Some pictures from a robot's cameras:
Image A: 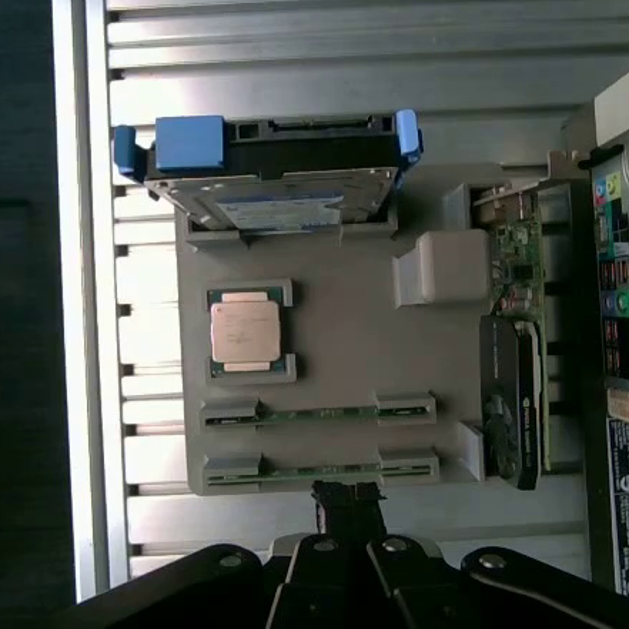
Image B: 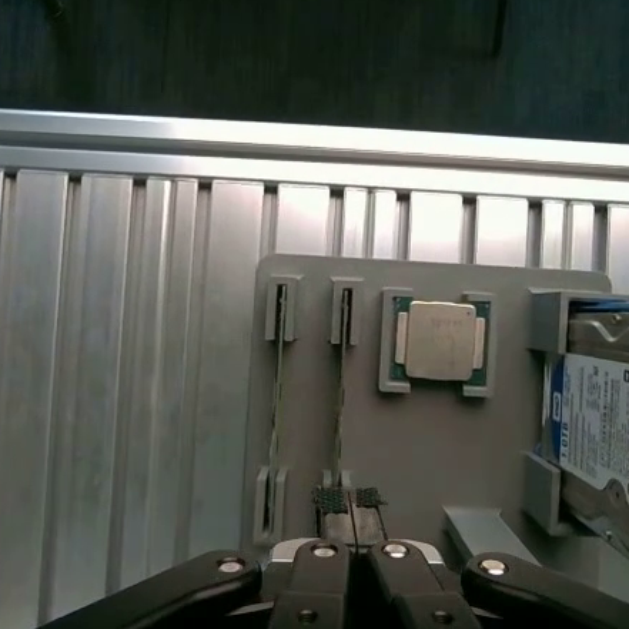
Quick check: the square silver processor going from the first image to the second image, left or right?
right
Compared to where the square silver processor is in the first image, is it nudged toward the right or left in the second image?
right
